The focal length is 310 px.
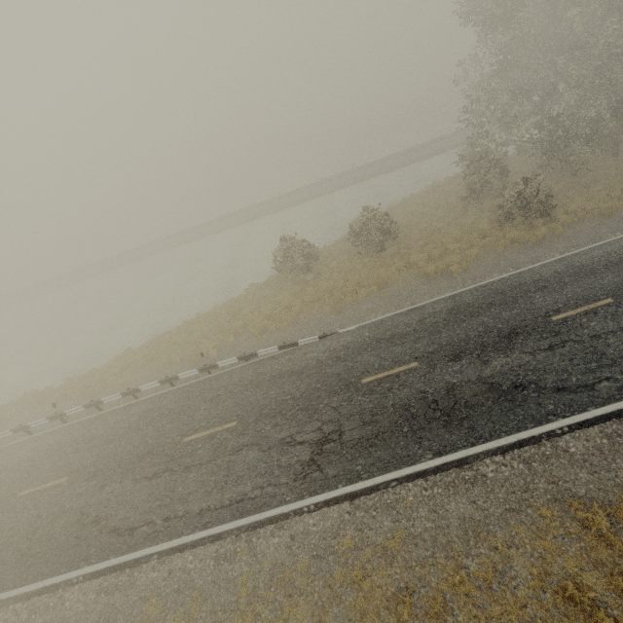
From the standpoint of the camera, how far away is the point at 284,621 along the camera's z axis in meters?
7.25

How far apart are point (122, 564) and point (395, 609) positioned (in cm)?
800

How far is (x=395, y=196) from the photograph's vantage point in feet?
99.0

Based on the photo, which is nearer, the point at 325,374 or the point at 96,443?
the point at 325,374

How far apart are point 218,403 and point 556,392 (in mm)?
12207

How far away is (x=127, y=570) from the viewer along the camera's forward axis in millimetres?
9227

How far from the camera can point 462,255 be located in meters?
17.5

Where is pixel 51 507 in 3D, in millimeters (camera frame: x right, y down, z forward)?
(-9803, 7384, 11727)

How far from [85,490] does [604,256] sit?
23280 millimetres

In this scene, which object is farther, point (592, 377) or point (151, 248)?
point (151, 248)

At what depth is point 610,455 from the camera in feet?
25.8

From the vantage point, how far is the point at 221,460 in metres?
11.1

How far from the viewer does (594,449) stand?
8.09 m

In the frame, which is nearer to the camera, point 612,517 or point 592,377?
point 612,517

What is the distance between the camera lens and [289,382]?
520 inches

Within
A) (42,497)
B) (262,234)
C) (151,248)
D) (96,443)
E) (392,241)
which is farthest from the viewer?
(151,248)

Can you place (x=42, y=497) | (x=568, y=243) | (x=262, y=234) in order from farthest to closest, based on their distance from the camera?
(x=262, y=234) → (x=568, y=243) → (x=42, y=497)

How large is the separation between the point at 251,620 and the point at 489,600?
5402 millimetres

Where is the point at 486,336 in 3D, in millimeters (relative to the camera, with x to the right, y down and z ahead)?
(6652, 945, 11859)
